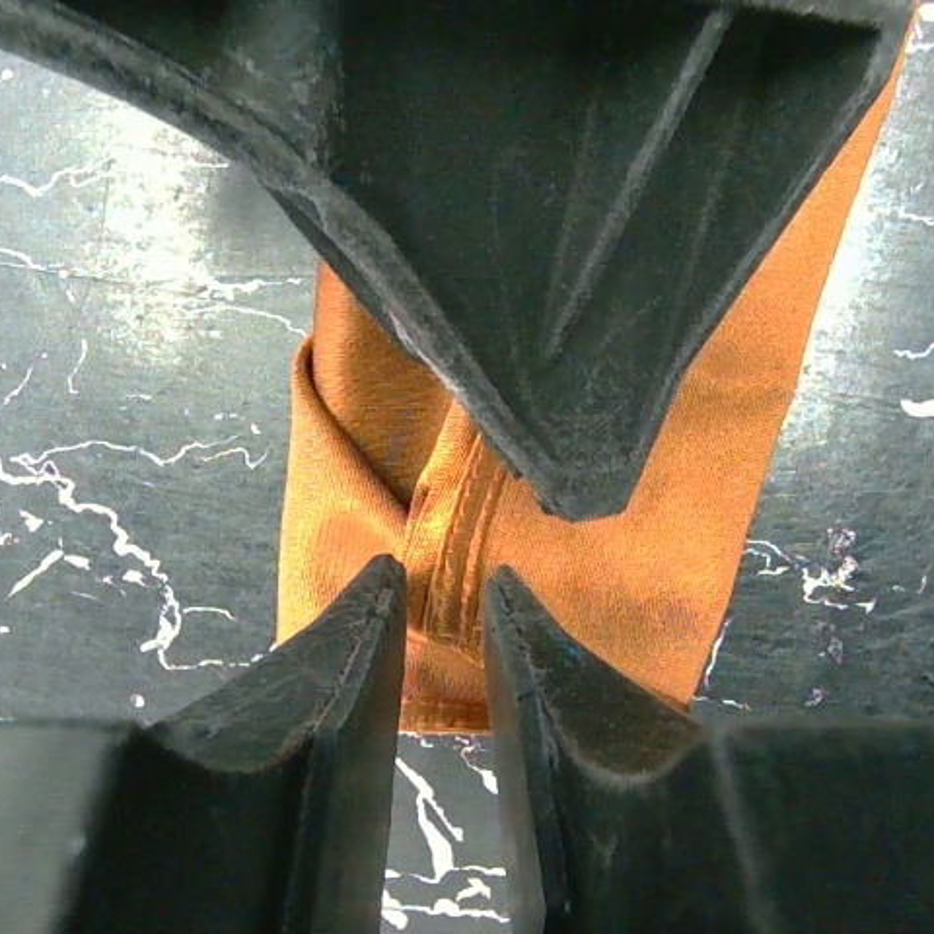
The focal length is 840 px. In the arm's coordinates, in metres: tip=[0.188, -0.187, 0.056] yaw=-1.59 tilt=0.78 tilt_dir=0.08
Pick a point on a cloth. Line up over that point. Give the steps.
Cloth: pixel (403, 491)
Going straight down, the gripper lands at: (445, 565)
Offset right in the image ~ -0.009 m
Offset up in the image ~ 0.013 m
Image right, in the arm's axes = (cos(yaw), sin(yaw)) = (cos(-1.59), sin(-1.59)) = (-0.019, -1.000)
Image up, in the arm's axes = (-sin(yaw), cos(yaw)) = (1.000, -0.019)
Move = offset right * image right + offset up * image up = -0.009 * (-0.019, -1.000) + 0.013 * (1.000, -0.019) = (0.013, 0.009) m
Target = tip + move = (0.188, -0.187) + (0.013, 0.009) = (0.201, -0.178) m
Distance to move = sqrt(0.013**2 + 0.009**2) = 0.016 m
Lined up already (within 0.02 m)? 0.016 < 0.02, so yes
